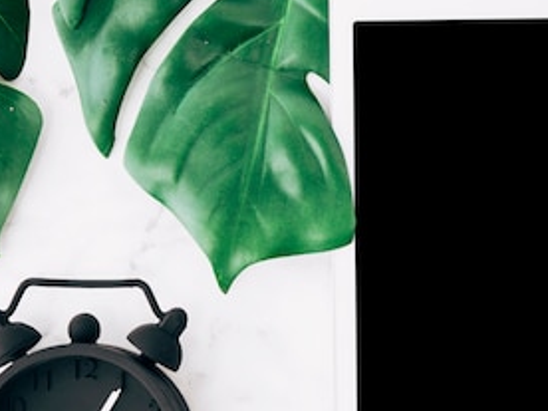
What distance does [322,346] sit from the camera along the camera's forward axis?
2.43 feet

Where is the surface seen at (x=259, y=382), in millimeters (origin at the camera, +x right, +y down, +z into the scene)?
(-10, 117, 747)

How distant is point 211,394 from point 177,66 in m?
0.21

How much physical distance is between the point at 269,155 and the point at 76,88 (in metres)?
0.14

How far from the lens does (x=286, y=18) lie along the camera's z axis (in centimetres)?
73

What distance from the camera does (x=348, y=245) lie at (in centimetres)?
72

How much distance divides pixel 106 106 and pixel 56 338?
0.52 ft

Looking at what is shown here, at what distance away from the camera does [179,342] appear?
0.74m

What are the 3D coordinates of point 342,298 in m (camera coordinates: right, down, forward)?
(0.04, 0.06, 0.72)

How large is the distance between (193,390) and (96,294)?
0.09 meters

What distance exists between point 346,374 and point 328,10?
0.76 feet

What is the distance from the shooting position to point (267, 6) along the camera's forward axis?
0.73 m

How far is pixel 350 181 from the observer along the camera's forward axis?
0.72 meters

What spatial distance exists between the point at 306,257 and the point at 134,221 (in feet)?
0.39

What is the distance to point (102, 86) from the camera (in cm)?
75

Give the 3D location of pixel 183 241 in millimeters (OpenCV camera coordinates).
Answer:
(-60, 24, 755)

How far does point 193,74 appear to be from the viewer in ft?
2.42

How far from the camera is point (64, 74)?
0.77 meters
